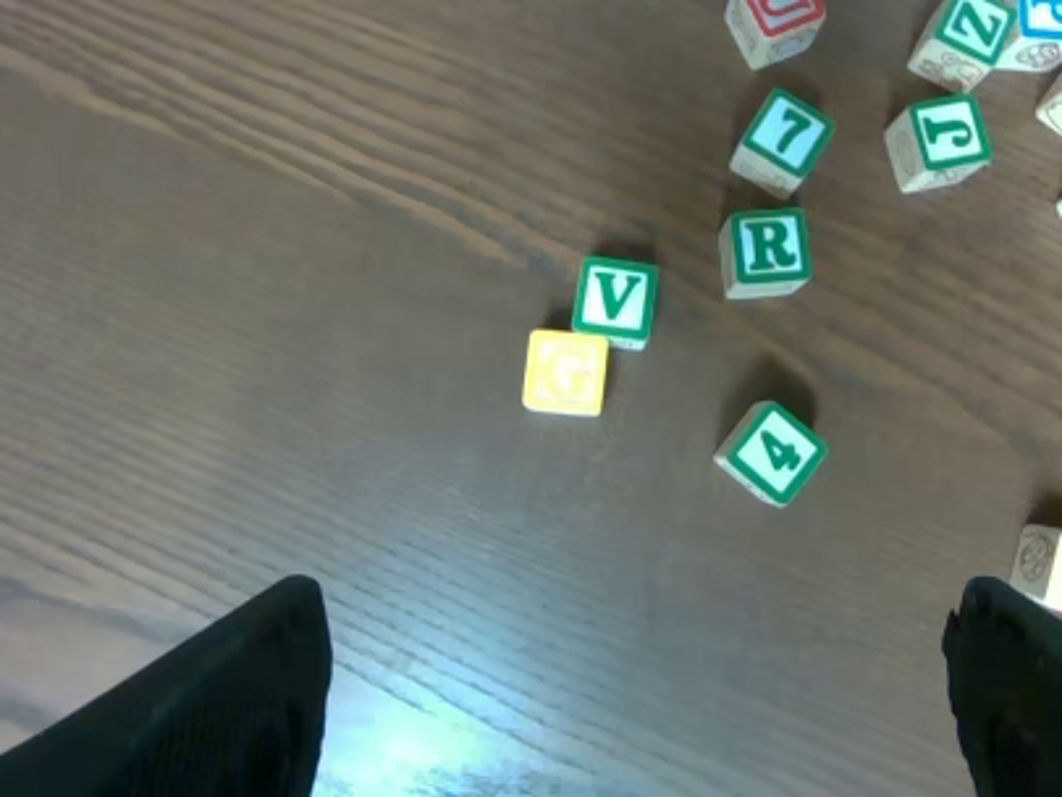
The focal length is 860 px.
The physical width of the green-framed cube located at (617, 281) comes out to 31 millimetres.
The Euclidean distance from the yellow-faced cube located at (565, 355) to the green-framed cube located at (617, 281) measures 35 millimetres.
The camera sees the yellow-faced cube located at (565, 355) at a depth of 328 millimetres.
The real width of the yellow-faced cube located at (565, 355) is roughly 30 millimetres.
